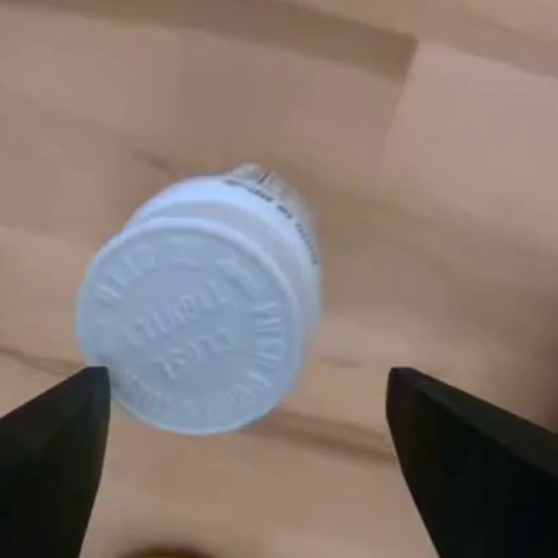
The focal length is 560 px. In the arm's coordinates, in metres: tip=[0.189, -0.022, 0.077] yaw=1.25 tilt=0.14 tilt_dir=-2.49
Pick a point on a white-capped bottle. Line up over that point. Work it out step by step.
White-capped bottle: pixel (201, 304)
Where the gripper would land: (255, 389)
Error right in the picture ~ -0.011 m
Error up in the picture ~ 0.016 m
Picture right, in the arm's axes = (cos(yaw), sin(yaw)) = (cos(1.25), sin(1.25)) = (0.315, 0.949)
Picture up, in the arm's axes = (-sin(yaw), cos(yaw)) = (-0.949, 0.315)
Move = error right * picture right + error up * picture up = -0.011 * (0.315, 0.949) + 0.016 * (-0.949, 0.315) = (-0.019, -0.005) m
New position = tip + move = (0.189, -0.022) + (-0.019, -0.005) = (0.170, -0.027) m
Length of the move = sqrt((-0.019)**2 + (-0.005)**2) = 0.01965 m
Lined up to begin with (within 0.02 m)? 0.01965 < 0.02, so yes
